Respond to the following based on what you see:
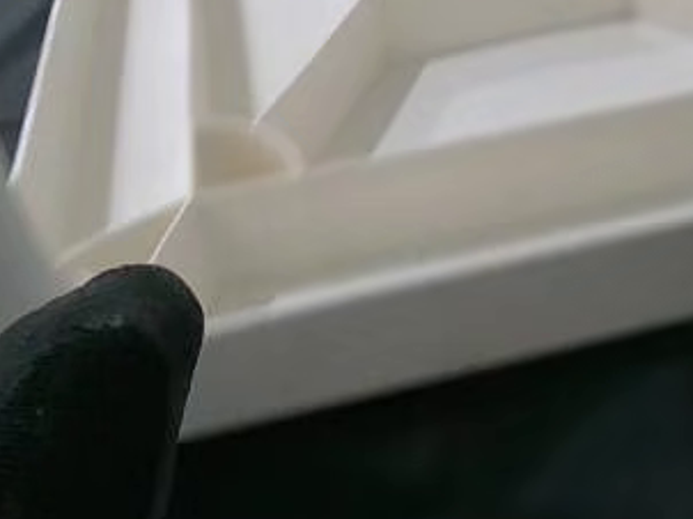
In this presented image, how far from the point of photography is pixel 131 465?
0.273ft

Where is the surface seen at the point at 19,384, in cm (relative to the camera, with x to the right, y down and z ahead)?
(-2.5, 0.9, 7.4)

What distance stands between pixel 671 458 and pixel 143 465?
0.482 feet

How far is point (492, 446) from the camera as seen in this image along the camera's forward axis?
0.211 m

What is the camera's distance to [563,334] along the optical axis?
8.45 inches

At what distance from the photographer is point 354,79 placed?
1.023 ft

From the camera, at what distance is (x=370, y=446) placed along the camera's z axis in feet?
0.711

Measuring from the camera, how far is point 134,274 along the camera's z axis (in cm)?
9.9

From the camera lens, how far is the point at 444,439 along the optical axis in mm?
215

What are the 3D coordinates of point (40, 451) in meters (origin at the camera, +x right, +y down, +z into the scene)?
(-0.022, 0.014, 0.070)

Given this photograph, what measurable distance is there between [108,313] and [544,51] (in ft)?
0.876

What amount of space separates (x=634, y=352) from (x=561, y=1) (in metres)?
0.158

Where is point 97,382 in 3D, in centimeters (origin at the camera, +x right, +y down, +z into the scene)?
(-2.0, 1.0, 7.9)

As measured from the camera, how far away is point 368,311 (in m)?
0.201

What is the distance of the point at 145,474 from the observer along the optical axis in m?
0.086
